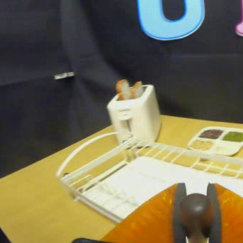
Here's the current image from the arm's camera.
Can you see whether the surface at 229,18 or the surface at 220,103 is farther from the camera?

It would be the surface at 220,103.

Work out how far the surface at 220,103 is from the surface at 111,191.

0.514 meters

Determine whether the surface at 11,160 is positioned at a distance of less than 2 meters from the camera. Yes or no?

yes

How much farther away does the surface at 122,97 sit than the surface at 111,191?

Around 0.179 meters deeper.

